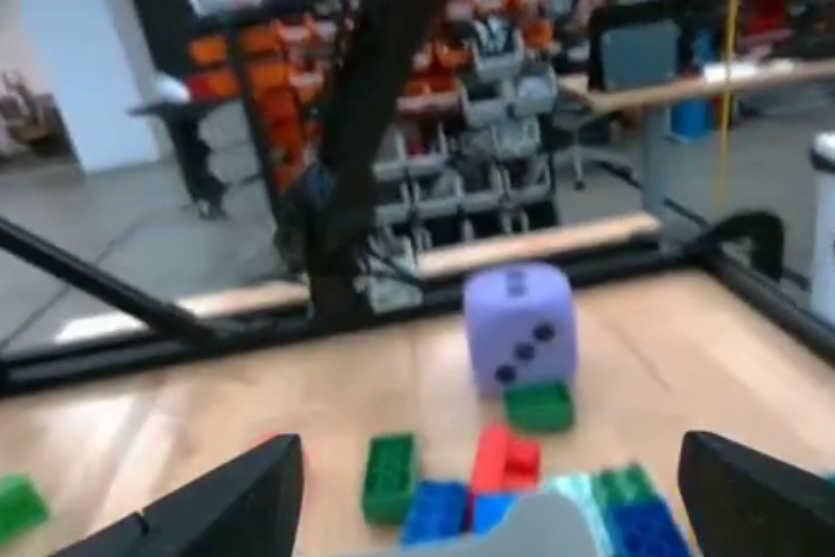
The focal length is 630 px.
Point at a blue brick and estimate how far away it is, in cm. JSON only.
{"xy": [440, 498], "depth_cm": 36.1}
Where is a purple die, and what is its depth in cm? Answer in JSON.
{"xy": [517, 295], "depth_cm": 45.4}
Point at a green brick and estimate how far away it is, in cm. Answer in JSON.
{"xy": [390, 480], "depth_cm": 38.8}
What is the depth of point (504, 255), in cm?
71.7
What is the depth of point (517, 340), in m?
0.45
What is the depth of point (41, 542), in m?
0.42
